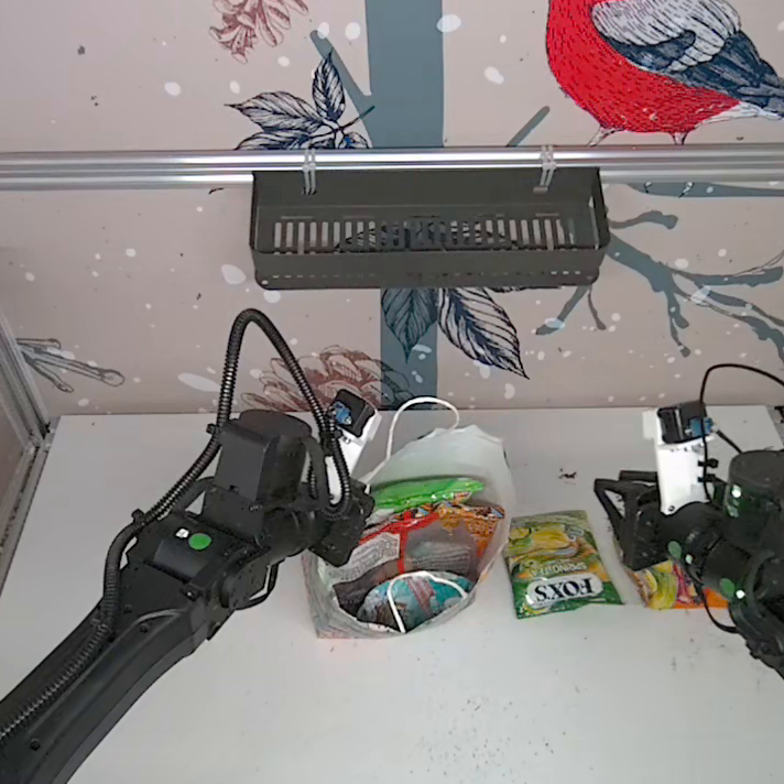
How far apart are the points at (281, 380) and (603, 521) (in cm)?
52.2
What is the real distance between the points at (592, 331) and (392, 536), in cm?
51.2
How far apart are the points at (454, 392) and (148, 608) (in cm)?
81.2
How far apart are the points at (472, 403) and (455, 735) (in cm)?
54.0
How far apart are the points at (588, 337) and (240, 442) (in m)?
0.74
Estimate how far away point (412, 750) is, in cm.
90.4
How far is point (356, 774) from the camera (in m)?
0.89
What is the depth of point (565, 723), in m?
0.93
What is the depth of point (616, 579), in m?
1.05
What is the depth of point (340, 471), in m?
0.66
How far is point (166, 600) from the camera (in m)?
0.53
